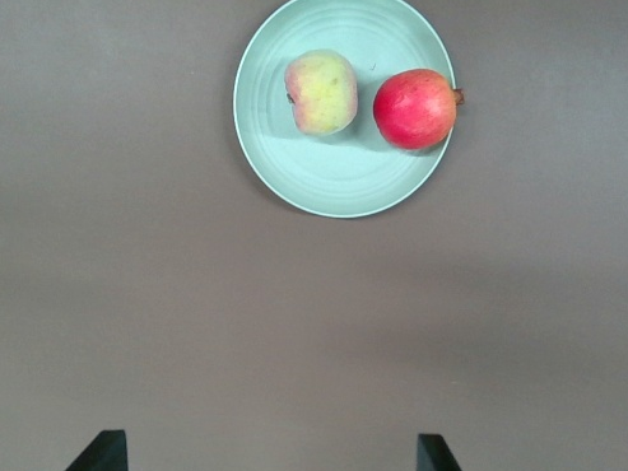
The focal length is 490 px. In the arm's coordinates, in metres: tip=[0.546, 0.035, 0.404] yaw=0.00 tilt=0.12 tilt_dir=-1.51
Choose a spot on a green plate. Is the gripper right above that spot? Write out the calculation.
Green plate: at (343, 189)
Spot straight below the gripper: (292, 234)
Offset right in the picture ≈ 0.056 m
Offset up in the picture ≈ 0.051 m
Picture right, in the arm's axes = (cos(yaw), sin(yaw)) = (cos(0.00), sin(0.00)) = (1.000, 0.000)
Picture up, in the arm's axes = (-sin(yaw), cos(yaw)) = (0.000, 1.000)
Move = offset right × picture right + offset up × picture up = 0.056 × (1.000, 0.000) + 0.051 × (0.000, 1.000) = (0.056, 0.051) m
New position = tip + move = (0.546, 0.035) + (0.056, 0.051) = (0.602, 0.086) m
Distance to move = √(0.056² + 0.051²) = 0.076 m
Lined up (within 0.02 m)? 0.076 ≥ 0.02, so no
